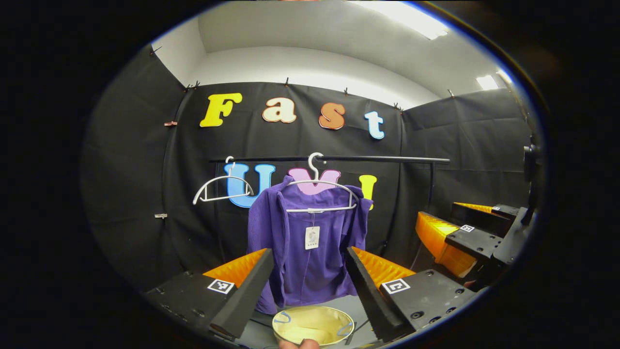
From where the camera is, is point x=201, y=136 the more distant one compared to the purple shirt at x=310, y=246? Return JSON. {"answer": true}
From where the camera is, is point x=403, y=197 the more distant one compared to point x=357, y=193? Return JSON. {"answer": true}
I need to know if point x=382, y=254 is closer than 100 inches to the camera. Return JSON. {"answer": true}
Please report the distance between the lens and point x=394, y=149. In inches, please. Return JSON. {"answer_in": 43.7}
